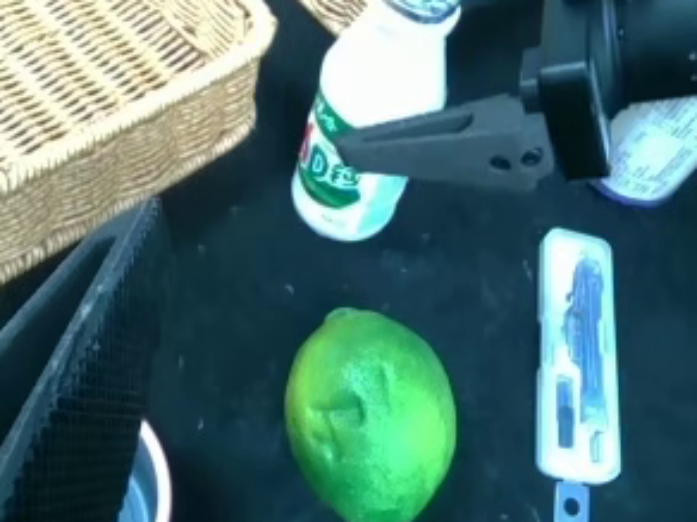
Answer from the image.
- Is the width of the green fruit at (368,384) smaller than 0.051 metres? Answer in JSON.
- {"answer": false}
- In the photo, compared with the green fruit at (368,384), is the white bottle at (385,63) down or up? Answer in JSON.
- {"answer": "up"}
